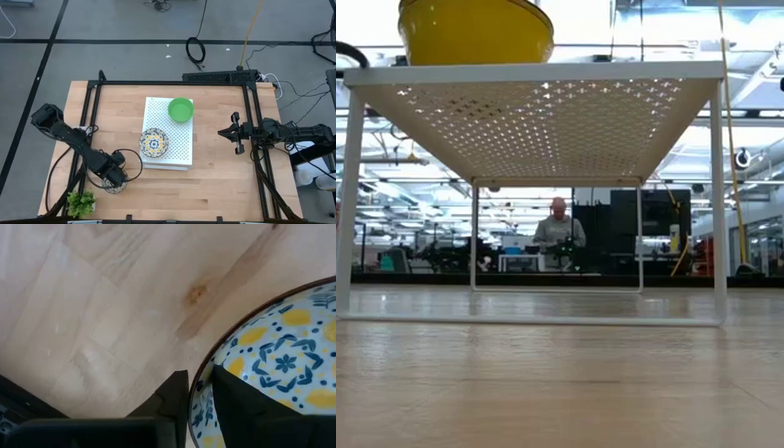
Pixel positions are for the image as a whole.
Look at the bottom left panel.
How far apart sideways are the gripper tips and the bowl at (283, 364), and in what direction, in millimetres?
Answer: 56 millimetres to the right.
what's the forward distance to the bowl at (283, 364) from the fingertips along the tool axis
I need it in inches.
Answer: 0.7 inches.
